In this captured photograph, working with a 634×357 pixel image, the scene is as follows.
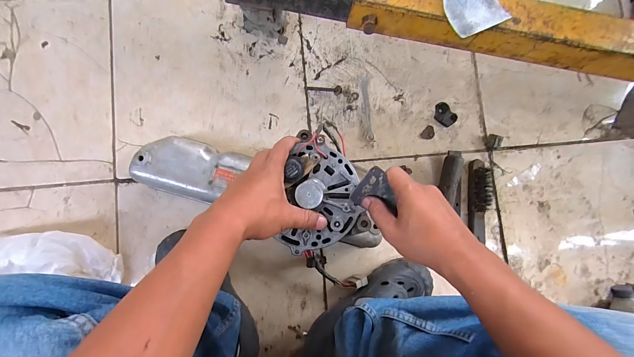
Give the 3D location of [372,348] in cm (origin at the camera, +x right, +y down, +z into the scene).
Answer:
(8.0, 24.6, 39.8)

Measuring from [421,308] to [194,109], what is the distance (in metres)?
0.56

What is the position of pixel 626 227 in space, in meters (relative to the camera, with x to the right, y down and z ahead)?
(0.708, 0.113, 0.631)

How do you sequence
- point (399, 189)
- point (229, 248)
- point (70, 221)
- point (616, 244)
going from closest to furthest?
point (229, 248) < point (399, 189) < point (70, 221) < point (616, 244)

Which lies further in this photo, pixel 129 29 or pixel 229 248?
pixel 129 29

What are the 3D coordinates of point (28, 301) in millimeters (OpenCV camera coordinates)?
(-208, 89, 198)

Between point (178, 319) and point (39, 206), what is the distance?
586mm

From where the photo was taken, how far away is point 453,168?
1.847 ft

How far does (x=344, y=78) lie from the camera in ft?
2.02

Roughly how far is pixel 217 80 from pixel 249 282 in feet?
1.42

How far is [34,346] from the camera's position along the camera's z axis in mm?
185

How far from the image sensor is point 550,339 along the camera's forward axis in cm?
20.2

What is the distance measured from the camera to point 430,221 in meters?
0.27

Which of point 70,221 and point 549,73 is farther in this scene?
point 549,73

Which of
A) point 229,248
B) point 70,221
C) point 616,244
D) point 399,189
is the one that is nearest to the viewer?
point 229,248

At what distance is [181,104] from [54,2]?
1.130ft

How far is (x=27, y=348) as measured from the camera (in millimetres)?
181

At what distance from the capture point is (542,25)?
47.2 cm

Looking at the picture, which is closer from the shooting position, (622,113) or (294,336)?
(294,336)

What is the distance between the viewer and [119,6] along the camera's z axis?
0.59m

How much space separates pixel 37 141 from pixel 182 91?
0.30 m

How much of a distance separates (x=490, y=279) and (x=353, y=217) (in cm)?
16.1

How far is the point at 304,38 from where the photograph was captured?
2.017ft
